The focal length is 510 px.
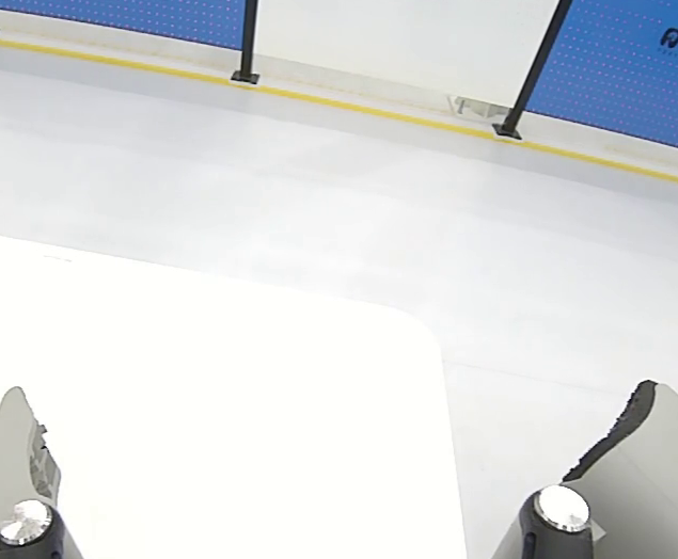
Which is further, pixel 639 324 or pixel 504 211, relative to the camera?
pixel 504 211

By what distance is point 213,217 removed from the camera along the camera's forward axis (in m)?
1.77

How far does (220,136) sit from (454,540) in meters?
2.15

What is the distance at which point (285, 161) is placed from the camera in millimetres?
2177

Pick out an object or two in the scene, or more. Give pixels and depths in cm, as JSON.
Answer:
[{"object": "white panels", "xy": [403, 41], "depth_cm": 264.3}]

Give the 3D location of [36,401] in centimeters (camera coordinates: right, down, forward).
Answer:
(-22.2, 8.8, 34.8)

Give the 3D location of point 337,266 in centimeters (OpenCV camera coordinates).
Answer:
(-3.1, -3.8, 170.1)

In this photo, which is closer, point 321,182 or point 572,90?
point 321,182

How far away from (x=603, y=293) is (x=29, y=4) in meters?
2.93

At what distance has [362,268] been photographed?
1.73 meters

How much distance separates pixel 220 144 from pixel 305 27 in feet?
2.79

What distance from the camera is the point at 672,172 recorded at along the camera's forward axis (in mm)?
2921

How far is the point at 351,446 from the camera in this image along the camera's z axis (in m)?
0.37

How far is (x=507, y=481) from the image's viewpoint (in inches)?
47.39

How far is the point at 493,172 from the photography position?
250.2 cm

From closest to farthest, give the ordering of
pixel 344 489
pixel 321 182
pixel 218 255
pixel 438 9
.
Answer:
pixel 344 489
pixel 218 255
pixel 321 182
pixel 438 9

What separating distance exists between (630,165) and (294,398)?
3.06 m

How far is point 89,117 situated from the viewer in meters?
2.12
